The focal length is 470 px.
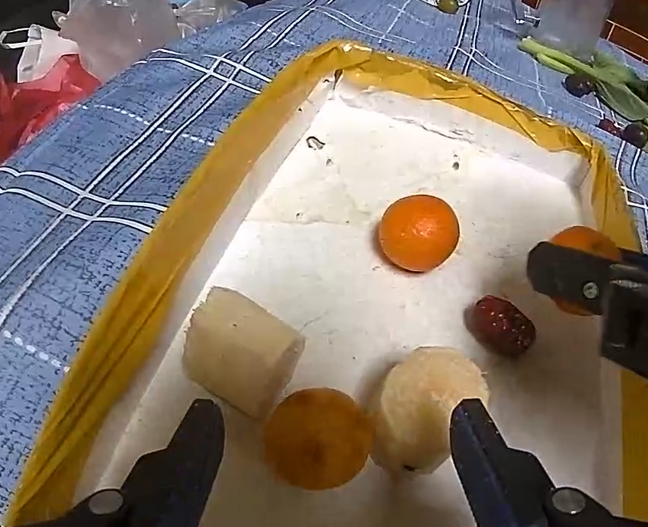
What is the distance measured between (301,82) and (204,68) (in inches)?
4.03

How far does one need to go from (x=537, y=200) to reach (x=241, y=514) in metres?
0.231

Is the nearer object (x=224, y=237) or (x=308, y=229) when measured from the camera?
(x=224, y=237)

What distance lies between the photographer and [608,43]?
0.535 meters

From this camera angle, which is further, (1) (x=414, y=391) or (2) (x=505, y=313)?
(2) (x=505, y=313)

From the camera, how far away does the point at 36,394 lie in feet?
0.454

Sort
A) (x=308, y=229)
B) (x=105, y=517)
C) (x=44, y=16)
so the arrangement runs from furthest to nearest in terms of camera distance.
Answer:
(x=44, y=16)
(x=308, y=229)
(x=105, y=517)

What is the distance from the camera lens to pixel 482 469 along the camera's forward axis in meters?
0.080

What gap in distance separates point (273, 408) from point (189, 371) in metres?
0.032

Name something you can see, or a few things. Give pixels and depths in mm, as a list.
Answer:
- red date (501, 325): 177 mm
- brown-orange fruit (316, 437): 128 mm
- pale round fruit (428, 406): 138 mm
- pale cut chunk (240, 348): 142 mm

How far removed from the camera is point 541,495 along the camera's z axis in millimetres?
68

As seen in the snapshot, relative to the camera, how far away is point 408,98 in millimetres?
275

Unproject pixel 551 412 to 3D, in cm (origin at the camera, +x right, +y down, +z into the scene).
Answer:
(9.2, 6.0, 16.9)

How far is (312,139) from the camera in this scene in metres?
0.261

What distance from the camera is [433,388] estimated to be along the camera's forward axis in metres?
0.141

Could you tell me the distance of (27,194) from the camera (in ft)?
0.652

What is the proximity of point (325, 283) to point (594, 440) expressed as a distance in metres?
0.134

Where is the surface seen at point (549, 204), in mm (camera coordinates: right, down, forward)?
(135, -37, 258)
